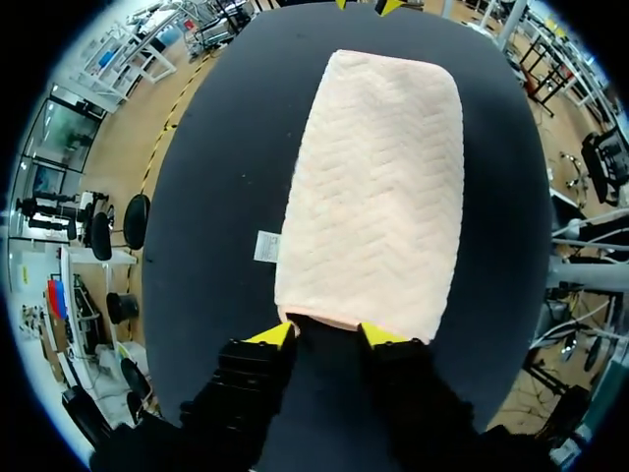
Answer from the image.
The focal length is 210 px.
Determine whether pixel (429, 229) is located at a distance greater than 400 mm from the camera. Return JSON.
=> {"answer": false}
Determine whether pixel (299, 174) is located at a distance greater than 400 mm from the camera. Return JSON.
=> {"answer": false}
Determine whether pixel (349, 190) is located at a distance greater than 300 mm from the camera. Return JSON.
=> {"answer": false}
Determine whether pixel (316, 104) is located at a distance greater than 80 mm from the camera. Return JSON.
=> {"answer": true}
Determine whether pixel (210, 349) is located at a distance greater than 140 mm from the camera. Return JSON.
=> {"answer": true}
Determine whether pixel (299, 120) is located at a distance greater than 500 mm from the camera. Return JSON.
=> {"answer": false}
